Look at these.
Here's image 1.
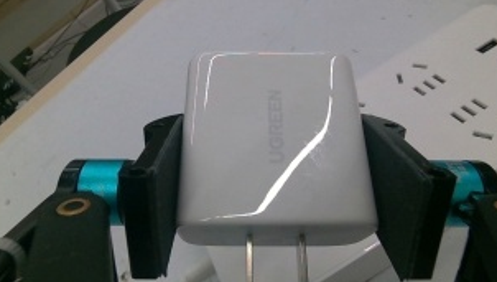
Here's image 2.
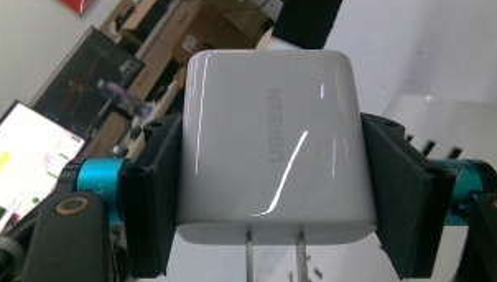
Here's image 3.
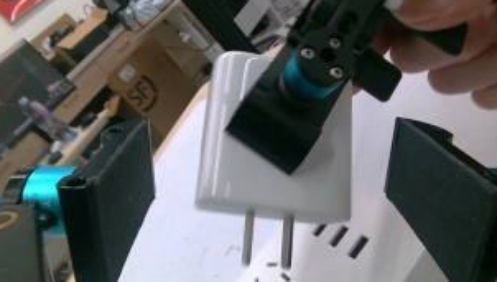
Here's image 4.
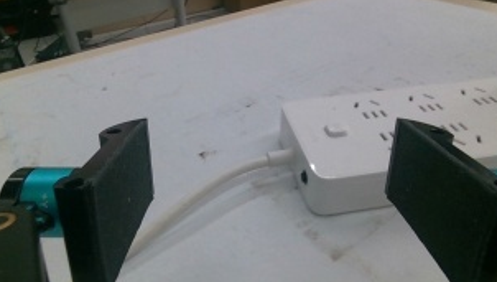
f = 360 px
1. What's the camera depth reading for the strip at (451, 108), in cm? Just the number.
25.1
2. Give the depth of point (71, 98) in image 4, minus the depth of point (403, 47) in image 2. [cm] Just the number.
6.1
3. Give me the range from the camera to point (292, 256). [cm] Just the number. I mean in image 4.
19.2
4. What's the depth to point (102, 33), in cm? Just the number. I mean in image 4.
204.8
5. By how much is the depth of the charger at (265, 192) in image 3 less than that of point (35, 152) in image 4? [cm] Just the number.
16.7
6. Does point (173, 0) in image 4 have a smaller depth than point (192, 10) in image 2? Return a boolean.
True
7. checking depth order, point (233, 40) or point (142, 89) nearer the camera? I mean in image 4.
point (142, 89)
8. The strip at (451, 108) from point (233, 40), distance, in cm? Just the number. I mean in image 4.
27.5
